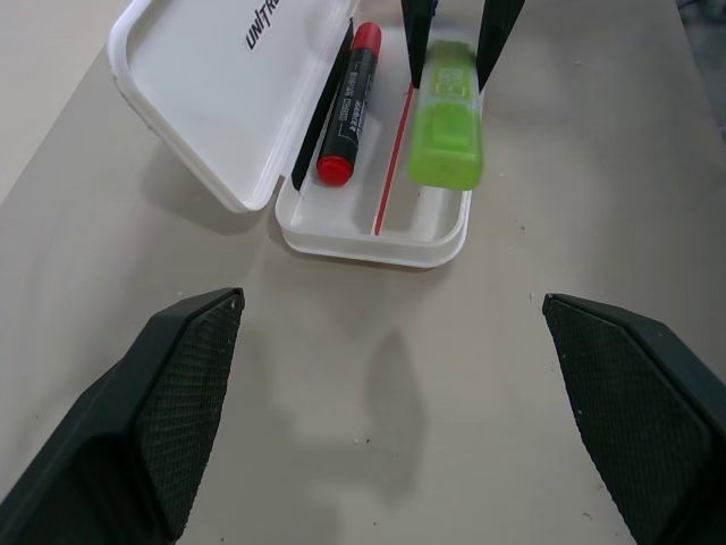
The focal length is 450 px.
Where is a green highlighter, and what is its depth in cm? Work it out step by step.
Location: (447, 156)
Endpoints: (417, 111), (480, 118)
Size in pixels = √((480 - 417)² + (118 - 111)²) = 63 px
True size ≈ 2.1 cm
Distance from the camera = focal length × true size / size in pixels = 450 × 2.1 / 63 = 15.0 cm
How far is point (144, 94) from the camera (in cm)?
14.7
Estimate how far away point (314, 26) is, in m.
0.257
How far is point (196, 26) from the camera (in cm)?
17.3
